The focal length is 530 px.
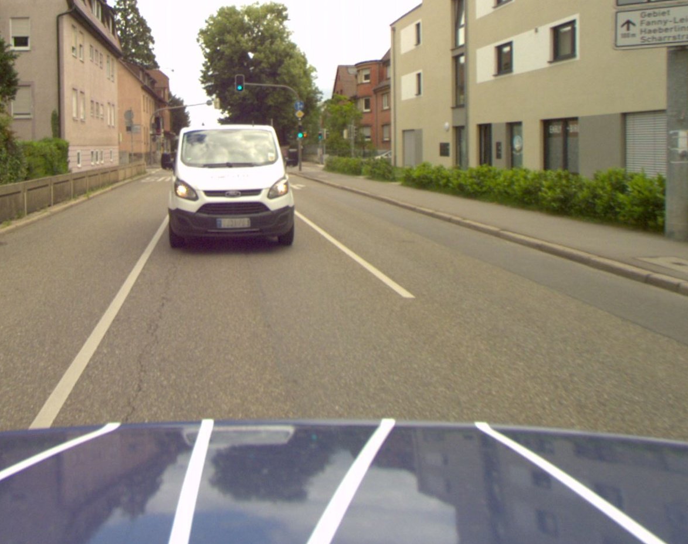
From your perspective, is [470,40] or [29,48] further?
[470,40]

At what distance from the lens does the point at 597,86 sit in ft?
59.3

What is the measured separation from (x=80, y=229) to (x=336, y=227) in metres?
5.57

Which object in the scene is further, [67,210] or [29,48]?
[29,48]

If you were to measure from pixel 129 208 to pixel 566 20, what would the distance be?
1568 centimetres

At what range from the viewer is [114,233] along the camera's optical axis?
33.5 feet

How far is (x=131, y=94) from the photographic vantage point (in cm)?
4192

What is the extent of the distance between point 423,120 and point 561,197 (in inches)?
790

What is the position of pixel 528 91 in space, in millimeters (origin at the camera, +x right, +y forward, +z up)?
(6669, 21454, 6861)

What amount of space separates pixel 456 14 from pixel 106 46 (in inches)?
736

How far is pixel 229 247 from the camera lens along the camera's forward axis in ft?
29.9

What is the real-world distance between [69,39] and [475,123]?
1845cm

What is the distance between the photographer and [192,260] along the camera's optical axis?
787 cm

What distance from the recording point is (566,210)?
1226 centimetres

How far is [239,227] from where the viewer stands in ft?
26.4

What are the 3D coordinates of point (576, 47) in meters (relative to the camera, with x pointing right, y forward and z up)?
(7.44, 19.00, 7.48)

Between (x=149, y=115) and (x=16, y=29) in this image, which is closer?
(x=16, y=29)

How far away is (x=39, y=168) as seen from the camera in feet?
51.1

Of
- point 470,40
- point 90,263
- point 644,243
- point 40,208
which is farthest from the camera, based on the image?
point 470,40

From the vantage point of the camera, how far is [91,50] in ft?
75.5

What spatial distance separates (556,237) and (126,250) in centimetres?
751

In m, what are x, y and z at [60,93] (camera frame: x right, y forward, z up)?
(-11.45, 18.91, 6.96)

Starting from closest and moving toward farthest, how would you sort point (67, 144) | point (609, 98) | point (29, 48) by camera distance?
point (609, 98), point (67, 144), point (29, 48)
